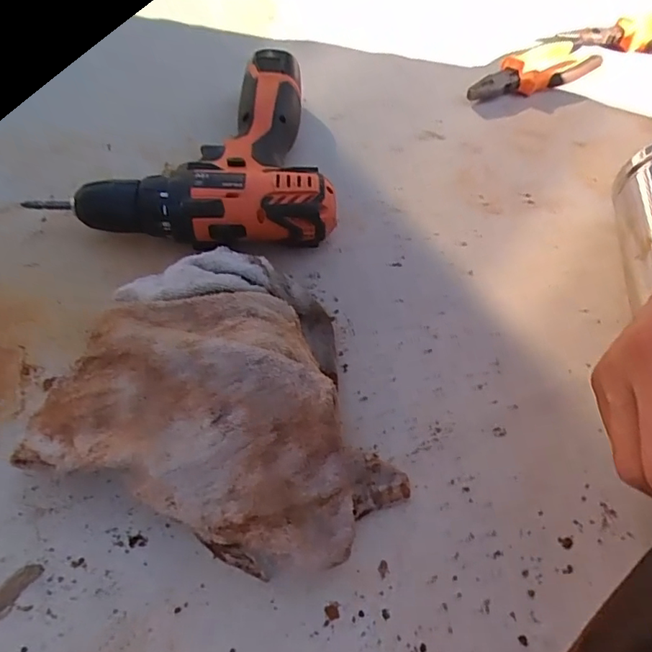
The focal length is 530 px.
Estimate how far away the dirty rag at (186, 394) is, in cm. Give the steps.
Edge pixels: (87, 338), (409, 487)
Real span ≈ 21.2 cm
Span in pixels = sqrt((409 - 87)^2 + (487 - 338)^2) = 355 px
Distance from the camera = focal length * real span / span in pixels = 530 * 21.2 / 355 = 31.7 cm
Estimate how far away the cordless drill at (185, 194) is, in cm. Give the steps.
Edge pixels: (34, 209), (282, 49)
Real span ≈ 23.9 cm
Span in pixels = sqrt((282 - 34)^2 + (209 - 49)^2) = 295 px
Distance from the camera = focal length * real span / span in pixels = 530 * 23.9 / 295 = 42.9 cm
